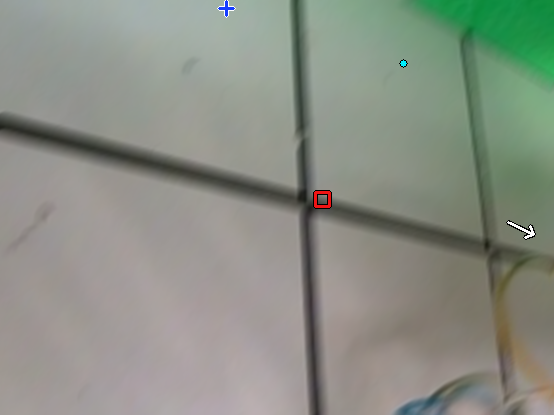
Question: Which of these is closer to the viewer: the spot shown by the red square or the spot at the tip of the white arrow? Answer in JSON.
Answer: {"answer": "spot shown by the red square"}

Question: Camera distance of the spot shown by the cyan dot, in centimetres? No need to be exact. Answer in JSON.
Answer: {"answer_cm": 28}

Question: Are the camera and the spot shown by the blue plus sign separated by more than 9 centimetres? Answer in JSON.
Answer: {"answer": true}

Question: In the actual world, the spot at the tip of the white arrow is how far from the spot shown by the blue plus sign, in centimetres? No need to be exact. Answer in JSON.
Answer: {"answer_cm": 17}

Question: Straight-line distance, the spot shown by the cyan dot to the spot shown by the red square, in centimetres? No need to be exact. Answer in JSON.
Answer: {"answer_cm": 8}

